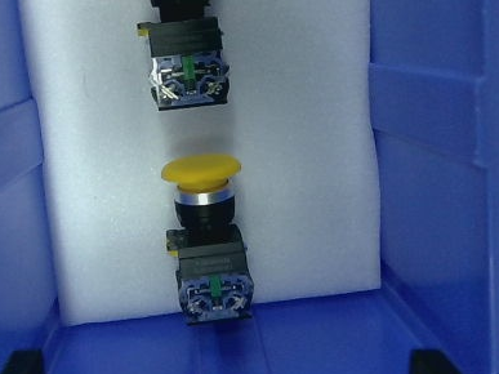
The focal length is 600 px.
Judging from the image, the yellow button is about 3.5 centimetres long.
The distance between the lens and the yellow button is 27.5 centimetres.
